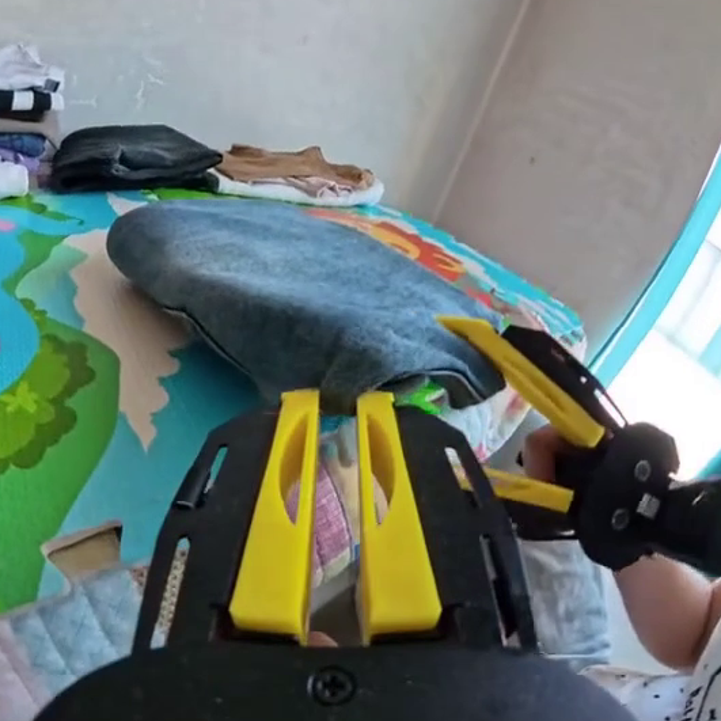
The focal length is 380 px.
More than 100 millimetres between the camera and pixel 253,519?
nope
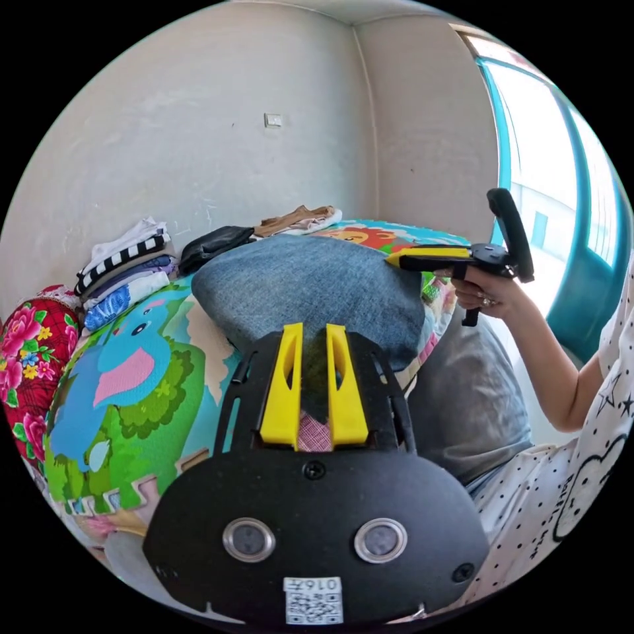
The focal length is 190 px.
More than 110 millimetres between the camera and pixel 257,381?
nope
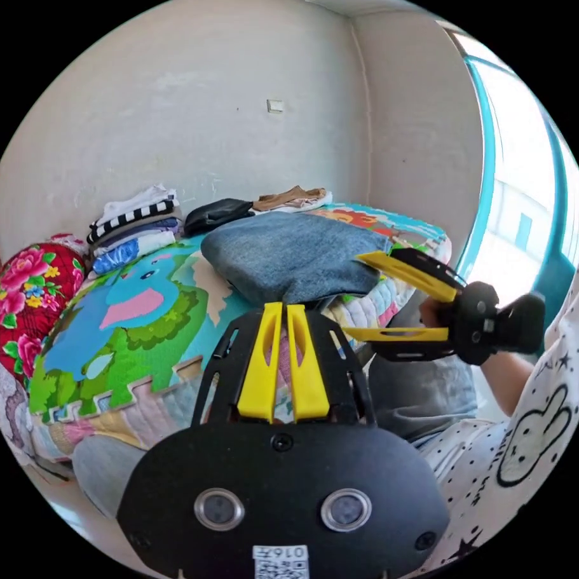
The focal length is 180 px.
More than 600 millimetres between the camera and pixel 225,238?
nope
